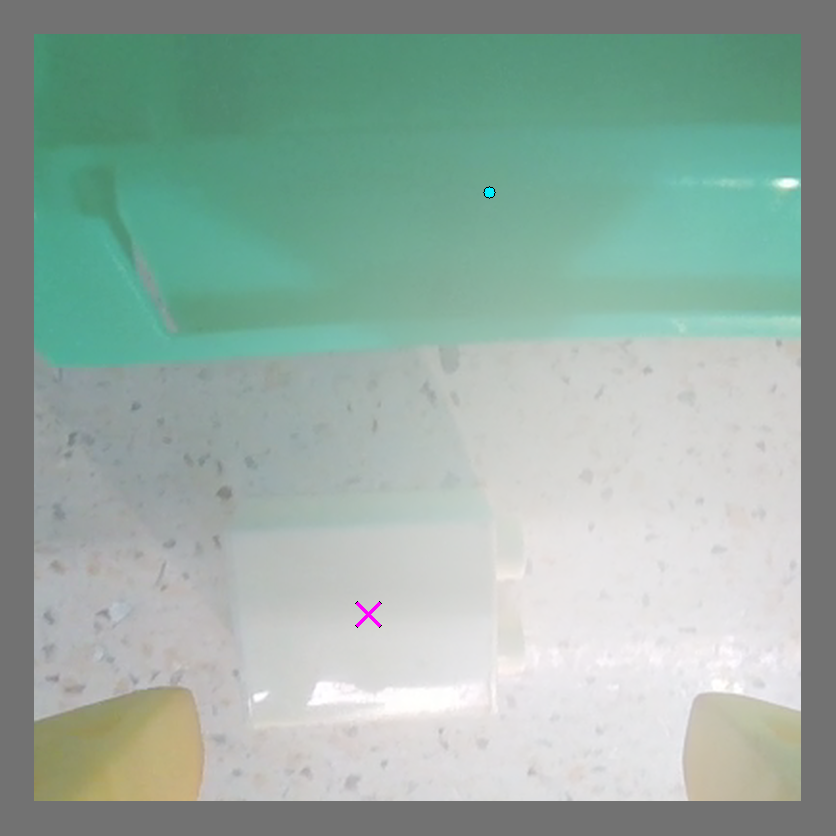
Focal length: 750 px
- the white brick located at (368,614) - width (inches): 2
